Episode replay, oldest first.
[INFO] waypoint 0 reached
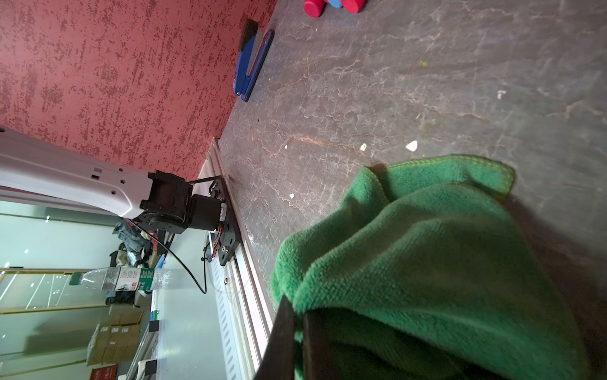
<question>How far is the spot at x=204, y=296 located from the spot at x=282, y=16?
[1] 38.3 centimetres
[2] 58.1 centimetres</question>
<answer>2</answer>
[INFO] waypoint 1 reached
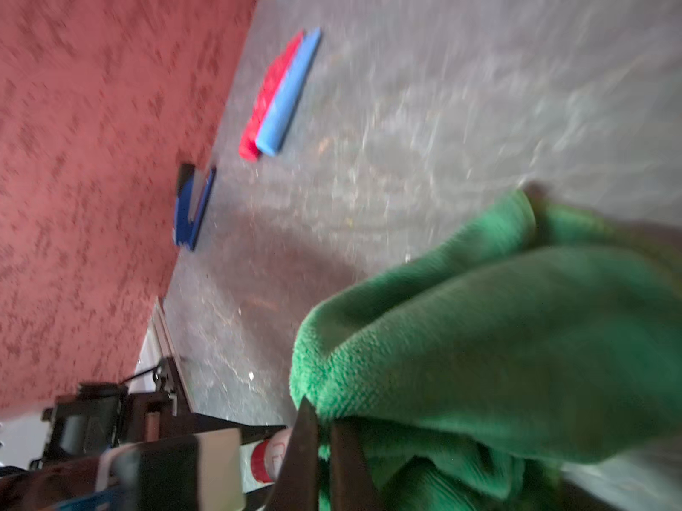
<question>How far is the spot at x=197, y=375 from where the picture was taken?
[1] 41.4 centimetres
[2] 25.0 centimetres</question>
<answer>1</answer>
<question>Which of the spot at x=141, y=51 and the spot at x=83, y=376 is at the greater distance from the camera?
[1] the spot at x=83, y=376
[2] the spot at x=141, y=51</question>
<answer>1</answer>
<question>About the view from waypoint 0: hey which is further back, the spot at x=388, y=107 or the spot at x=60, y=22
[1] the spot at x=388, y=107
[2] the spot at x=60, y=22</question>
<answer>2</answer>
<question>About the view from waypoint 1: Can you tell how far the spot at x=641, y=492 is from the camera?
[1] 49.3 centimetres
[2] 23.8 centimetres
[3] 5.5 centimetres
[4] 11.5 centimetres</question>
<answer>4</answer>
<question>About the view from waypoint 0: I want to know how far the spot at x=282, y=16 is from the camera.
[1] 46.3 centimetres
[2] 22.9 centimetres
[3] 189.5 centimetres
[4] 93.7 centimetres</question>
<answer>1</answer>
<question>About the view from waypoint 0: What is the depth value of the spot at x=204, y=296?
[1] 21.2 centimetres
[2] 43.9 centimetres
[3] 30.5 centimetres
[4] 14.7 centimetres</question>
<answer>2</answer>
